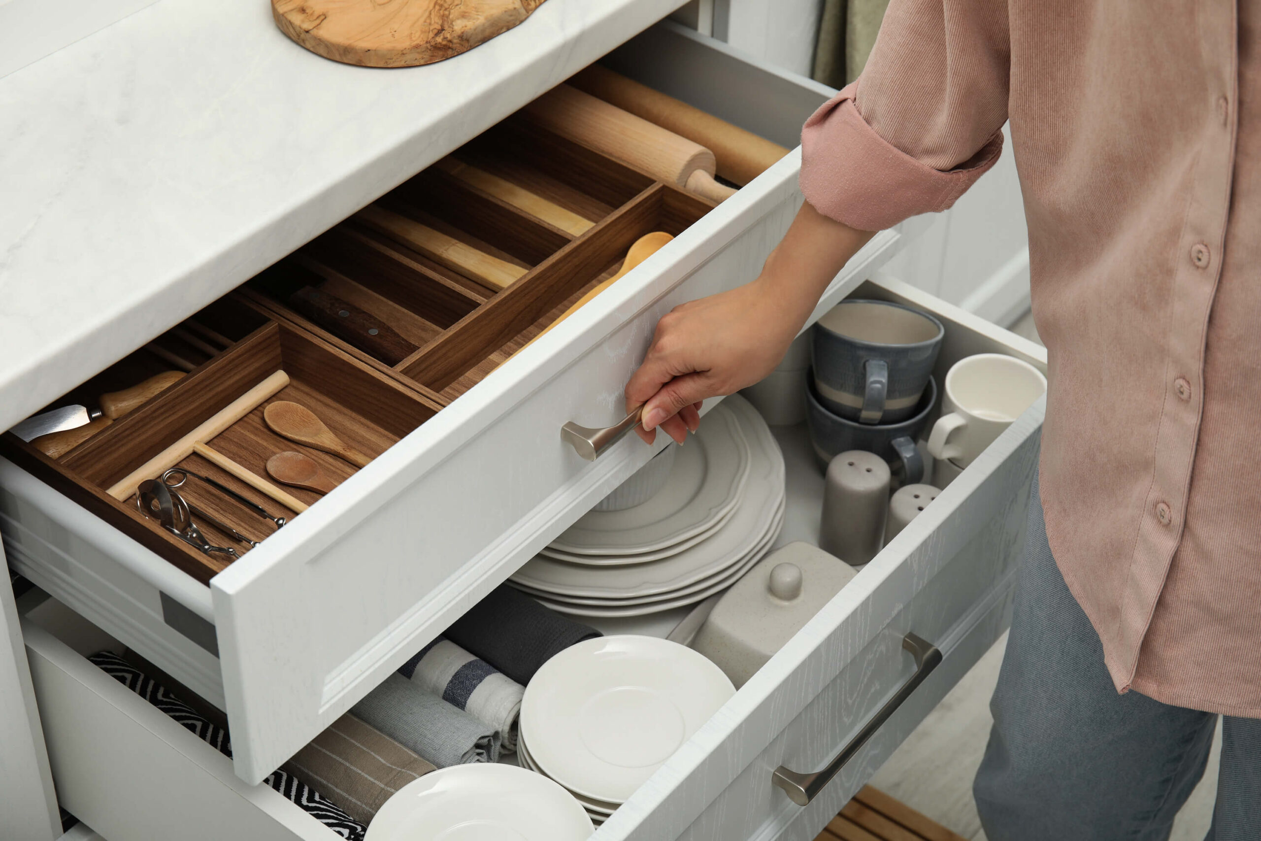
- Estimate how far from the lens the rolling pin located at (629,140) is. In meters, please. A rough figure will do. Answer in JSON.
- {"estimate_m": 1.7}
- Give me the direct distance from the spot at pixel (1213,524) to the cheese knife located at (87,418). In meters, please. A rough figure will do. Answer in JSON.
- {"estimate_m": 0.8}
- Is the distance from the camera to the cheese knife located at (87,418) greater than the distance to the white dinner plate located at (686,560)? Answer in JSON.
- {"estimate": false}
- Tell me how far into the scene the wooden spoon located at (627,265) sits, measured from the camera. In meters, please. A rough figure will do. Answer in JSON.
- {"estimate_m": 1.6}
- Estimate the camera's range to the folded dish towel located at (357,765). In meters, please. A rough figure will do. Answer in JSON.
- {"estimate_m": 1.5}
